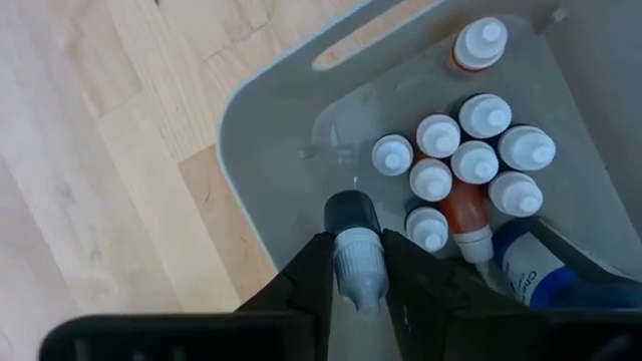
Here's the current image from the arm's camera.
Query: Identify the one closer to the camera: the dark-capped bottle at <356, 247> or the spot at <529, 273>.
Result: The dark-capped bottle at <356, 247>.
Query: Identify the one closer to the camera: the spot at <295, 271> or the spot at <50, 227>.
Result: The spot at <295, 271>.
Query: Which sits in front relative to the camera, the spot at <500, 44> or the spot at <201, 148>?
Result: The spot at <500, 44>.
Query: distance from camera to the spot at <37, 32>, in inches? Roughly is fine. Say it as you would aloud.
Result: Eight inches.
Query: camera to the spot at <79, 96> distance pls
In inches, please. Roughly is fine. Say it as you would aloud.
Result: Eight inches.
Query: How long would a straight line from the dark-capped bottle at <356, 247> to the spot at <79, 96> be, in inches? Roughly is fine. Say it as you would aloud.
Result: Nine inches.
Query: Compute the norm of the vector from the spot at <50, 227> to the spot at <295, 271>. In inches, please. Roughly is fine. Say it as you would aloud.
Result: Ten inches.
